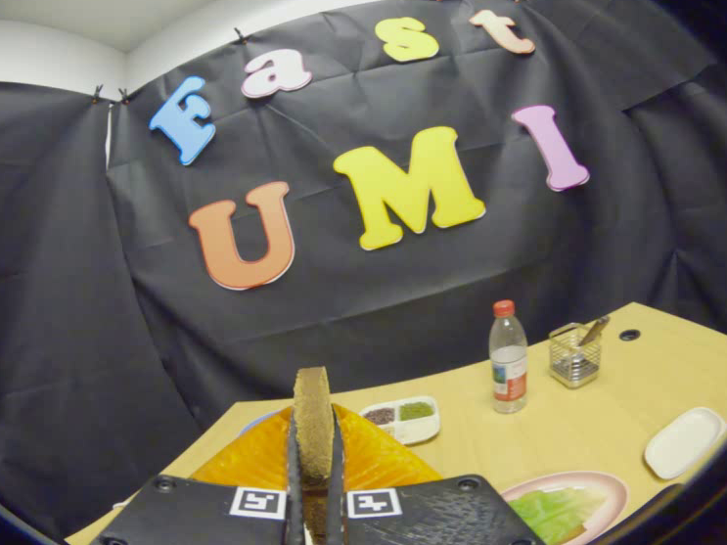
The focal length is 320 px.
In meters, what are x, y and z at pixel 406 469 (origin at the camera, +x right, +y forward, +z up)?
(0.017, 0.084, -0.074)

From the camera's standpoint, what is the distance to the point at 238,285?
0.851 metres

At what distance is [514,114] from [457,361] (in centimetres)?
86.5

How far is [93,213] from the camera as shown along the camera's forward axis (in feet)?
2.296

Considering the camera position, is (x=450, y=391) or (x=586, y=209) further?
(x=586, y=209)

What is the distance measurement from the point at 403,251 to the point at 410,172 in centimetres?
25.3

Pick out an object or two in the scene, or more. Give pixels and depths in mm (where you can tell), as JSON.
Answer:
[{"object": "pink plate", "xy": [611, 490]}, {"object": "clear bottle", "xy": [507, 357]}, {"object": "wooden table", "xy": [573, 426]}, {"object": "small white tray", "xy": [404, 415], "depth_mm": 546}, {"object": "empty white tray", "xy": [684, 441]}, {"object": "orange toaster", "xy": [377, 460], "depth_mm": 90}]

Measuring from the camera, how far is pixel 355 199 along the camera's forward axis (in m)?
0.842

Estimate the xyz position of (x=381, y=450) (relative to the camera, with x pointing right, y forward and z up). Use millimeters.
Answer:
(8, 97, -74)

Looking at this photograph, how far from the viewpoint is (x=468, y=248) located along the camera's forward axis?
0.827 m

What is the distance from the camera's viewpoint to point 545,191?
785 millimetres

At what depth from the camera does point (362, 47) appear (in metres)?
0.784

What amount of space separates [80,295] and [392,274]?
2.916 ft

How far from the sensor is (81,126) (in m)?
0.657

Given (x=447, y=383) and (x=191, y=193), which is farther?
(x=191, y=193)

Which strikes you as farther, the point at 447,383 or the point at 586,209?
the point at 586,209

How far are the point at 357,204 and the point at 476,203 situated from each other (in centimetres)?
33.1

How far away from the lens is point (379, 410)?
59.1 centimetres
